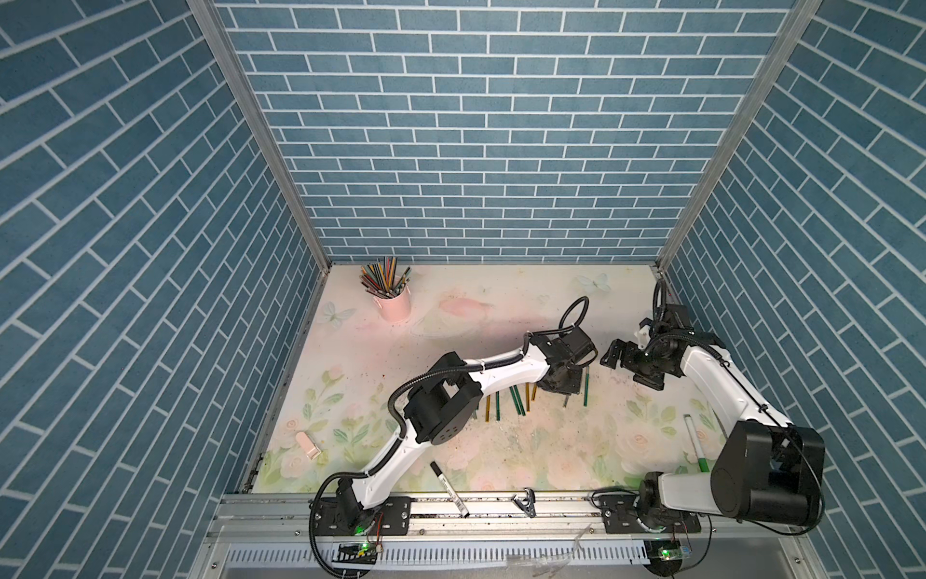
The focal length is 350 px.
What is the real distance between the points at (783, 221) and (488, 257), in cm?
80.4
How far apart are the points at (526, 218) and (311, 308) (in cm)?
76.2
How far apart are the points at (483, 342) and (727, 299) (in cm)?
67.2
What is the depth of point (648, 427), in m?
0.882
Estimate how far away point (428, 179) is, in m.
1.023
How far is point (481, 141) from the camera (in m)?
0.933
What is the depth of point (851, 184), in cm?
63.6
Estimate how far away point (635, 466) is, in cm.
82.6
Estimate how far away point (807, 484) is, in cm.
42.1
